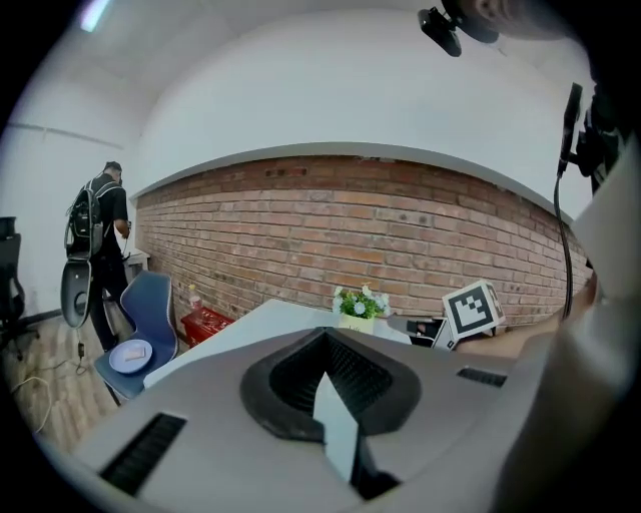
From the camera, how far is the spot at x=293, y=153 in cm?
57.1 centimetres.
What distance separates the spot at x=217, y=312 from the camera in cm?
85.0 centimetres.
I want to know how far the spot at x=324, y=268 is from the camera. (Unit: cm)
65.4 centimetres.
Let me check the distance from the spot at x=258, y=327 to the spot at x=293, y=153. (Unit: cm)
70.1 centimetres.
